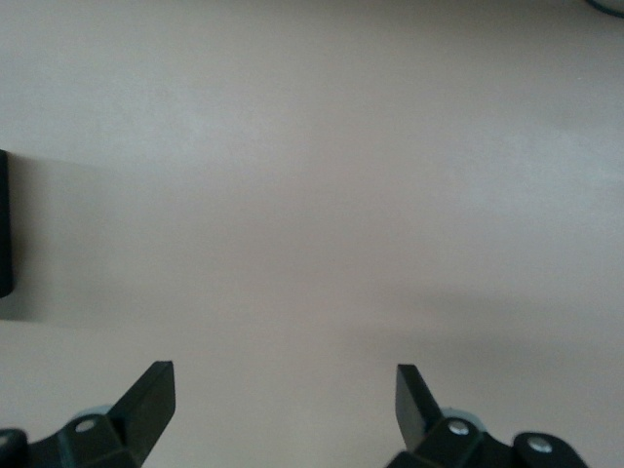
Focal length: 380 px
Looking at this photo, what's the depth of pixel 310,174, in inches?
Depth: 21.6 inches.
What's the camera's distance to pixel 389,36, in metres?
That's 0.524 metres.
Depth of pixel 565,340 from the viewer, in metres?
Around 0.563 metres.
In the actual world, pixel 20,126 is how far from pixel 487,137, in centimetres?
I'd say 68.2 centimetres.
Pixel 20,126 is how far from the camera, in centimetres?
Roughly 55.3 centimetres from the viewpoint.
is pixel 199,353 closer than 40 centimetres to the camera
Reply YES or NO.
NO
